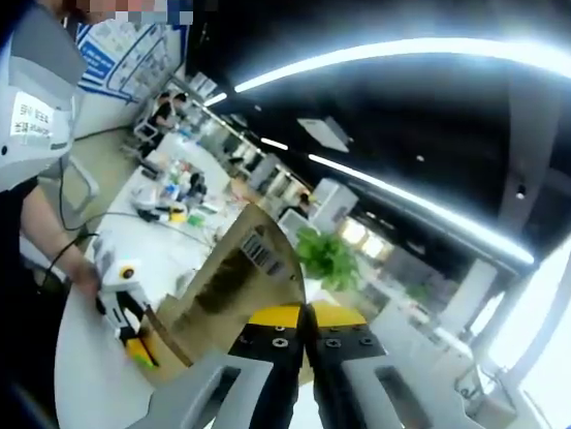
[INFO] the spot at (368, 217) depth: 573 centimeters
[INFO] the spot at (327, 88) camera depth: 295 centimeters
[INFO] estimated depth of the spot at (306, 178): 636 centimeters
